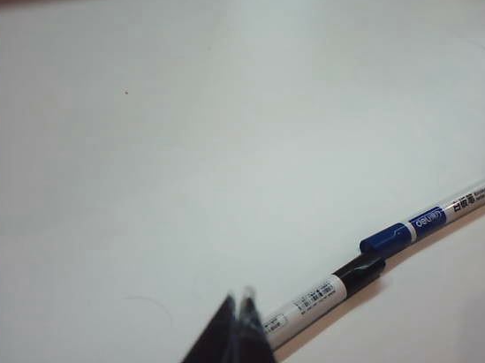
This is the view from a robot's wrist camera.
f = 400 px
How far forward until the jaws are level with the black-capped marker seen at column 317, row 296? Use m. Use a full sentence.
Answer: The approach depth from the fingertips to the black-capped marker seen at column 317, row 296 is about 0.087 m.
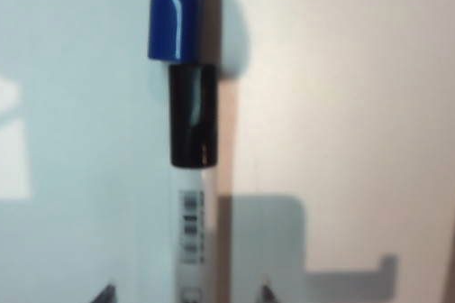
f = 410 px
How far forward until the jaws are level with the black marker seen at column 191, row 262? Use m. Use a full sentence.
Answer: The approach depth from the fingertips to the black marker seen at column 191, row 262 is about 0.029 m.
